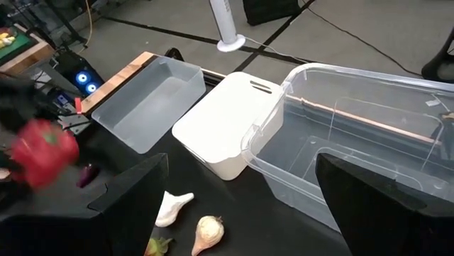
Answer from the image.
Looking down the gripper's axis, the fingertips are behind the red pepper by 16 centimeters.
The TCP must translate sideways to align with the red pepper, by 24 centimeters left.
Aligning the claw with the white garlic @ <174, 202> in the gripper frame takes 10 centimeters left and 20 centimeters down.
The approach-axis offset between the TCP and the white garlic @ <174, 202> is 23 centimeters.
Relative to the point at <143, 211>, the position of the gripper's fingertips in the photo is higher.
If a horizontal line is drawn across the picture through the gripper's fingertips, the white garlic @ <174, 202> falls below it.
